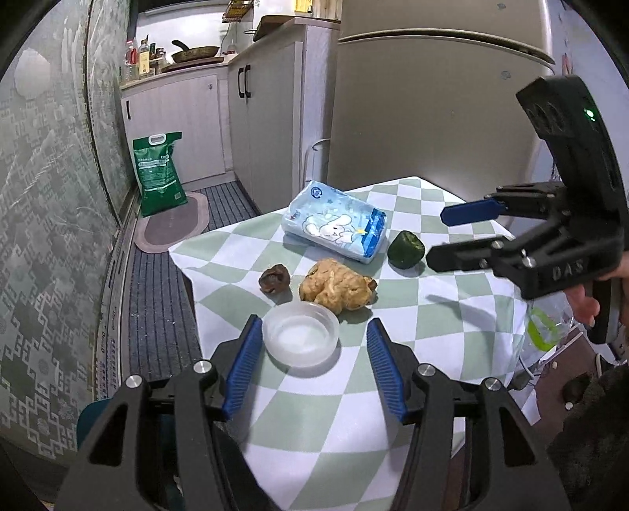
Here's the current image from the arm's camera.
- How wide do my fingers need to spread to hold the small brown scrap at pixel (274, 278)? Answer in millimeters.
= 21
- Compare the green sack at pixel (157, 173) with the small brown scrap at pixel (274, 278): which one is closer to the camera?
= small brown scrap
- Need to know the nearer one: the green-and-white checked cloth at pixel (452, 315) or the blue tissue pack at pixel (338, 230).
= green-and-white checked cloth
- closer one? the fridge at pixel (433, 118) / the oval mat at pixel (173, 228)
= fridge
